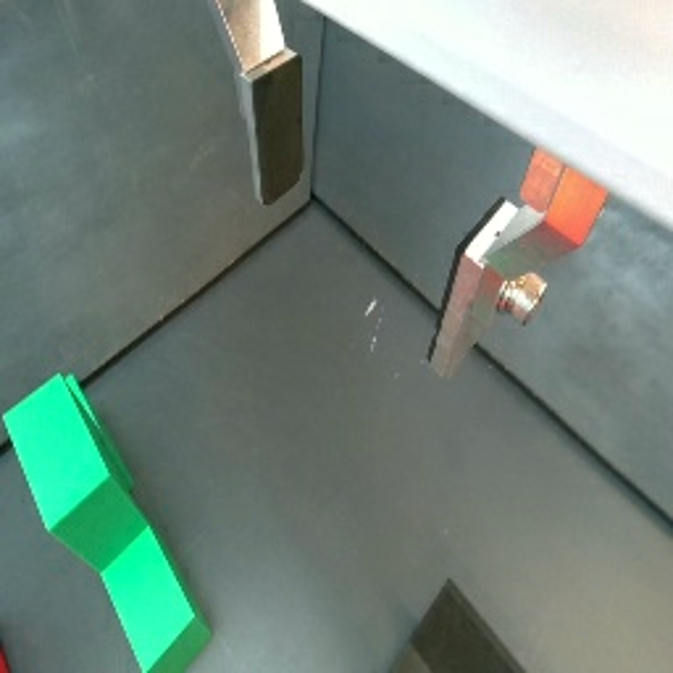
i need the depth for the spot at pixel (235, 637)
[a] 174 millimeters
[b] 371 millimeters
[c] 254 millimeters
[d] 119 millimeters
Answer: [c] 254 millimeters
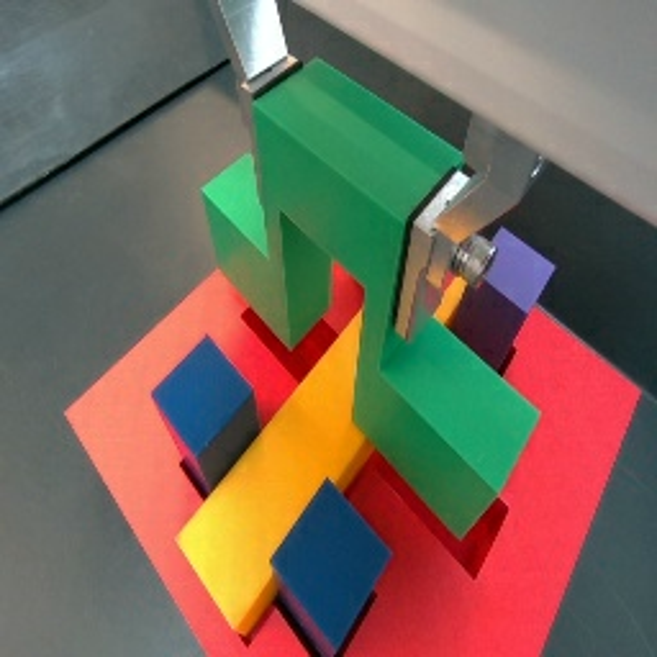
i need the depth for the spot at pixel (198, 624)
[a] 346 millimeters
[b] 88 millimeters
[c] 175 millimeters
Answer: [c] 175 millimeters
